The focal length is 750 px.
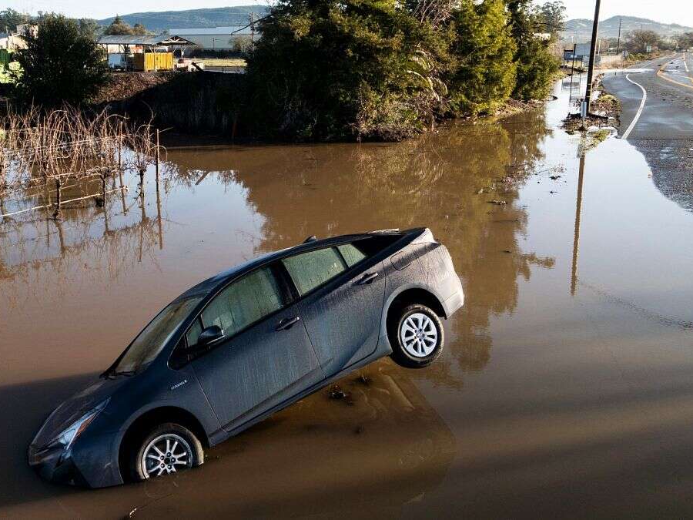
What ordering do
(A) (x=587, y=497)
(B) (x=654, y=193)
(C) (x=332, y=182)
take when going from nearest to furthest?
(A) (x=587, y=497)
(B) (x=654, y=193)
(C) (x=332, y=182)

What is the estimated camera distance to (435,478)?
540cm

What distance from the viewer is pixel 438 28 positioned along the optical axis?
105ft

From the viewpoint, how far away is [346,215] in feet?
49.7

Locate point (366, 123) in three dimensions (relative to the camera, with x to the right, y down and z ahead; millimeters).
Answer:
(744, -5001, 27432)

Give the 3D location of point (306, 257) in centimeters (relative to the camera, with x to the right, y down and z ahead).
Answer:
(-34, -2, 631)

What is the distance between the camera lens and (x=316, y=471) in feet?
18.3

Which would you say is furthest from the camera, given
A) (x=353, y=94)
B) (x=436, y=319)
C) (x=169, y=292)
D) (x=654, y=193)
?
(x=353, y=94)

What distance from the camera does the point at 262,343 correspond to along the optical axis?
18.9ft

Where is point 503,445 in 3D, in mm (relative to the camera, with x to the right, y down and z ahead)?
(1196, 1418, 5747)

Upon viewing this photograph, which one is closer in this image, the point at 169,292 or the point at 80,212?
the point at 169,292

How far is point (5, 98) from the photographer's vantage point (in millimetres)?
33028

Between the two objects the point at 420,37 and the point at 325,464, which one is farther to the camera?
the point at 420,37

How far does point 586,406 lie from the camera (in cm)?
632

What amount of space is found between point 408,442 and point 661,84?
50133 mm

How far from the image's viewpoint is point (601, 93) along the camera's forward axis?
139 ft

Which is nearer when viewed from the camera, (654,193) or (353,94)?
(654,193)

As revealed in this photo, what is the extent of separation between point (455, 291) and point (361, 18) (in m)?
21.6

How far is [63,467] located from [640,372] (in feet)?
16.6

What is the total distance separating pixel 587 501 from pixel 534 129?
2679cm

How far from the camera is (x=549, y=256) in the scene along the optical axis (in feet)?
37.7

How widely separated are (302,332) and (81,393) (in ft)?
5.99

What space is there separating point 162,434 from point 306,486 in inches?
43.5
